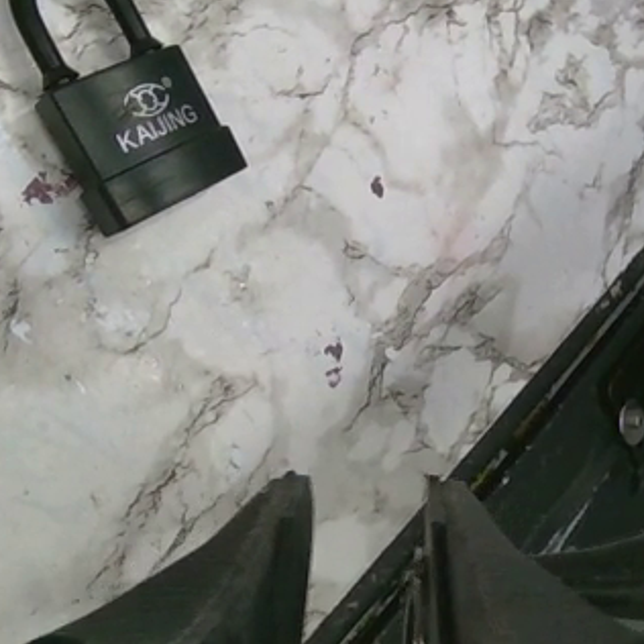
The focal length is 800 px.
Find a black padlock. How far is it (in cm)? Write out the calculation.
Pixel: (137, 131)
Endpoints: (37, 111), (162, 47)
Size in the image = √((162 − 37)² + (111 − 47)²) = 140 px
Actual size ≈ 4.7 cm
Distance = focal length × actual size ÷ size in the image = 800 × 4.7 ÷ 140 = 26.9 cm
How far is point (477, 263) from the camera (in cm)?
41.6
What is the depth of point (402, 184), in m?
0.378
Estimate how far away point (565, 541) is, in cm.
47.5
